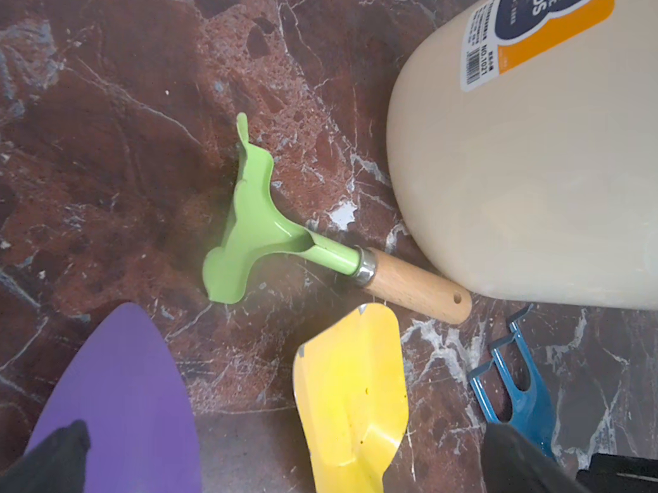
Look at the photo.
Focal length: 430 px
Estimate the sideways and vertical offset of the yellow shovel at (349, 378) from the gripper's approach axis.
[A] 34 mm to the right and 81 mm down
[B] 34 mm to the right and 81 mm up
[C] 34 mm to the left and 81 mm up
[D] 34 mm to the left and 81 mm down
A

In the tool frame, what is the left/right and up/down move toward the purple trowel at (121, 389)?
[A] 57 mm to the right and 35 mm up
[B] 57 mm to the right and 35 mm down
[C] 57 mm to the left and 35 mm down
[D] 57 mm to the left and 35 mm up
C

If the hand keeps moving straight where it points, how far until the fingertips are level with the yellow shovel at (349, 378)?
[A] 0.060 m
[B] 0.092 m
B

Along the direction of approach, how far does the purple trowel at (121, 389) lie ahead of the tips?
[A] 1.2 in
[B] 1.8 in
B

